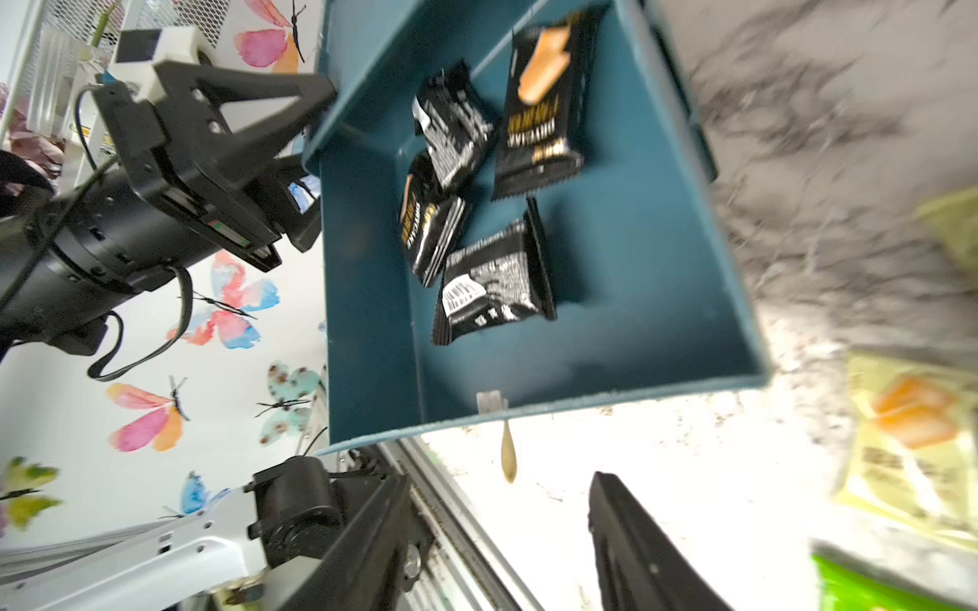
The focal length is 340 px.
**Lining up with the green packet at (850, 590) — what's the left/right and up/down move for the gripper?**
Needs 6.9 inches to the right and 4.1 inches down to point at the green packet at (850, 590).

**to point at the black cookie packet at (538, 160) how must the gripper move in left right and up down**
Move 0.8 inches to the right and 2.9 inches up.

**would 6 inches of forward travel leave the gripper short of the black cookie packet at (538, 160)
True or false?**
false

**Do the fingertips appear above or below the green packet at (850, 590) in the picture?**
In the picture, the fingertips are above the green packet at (850, 590).

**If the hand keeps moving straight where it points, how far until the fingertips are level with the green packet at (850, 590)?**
About 1.2 inches along the axis.

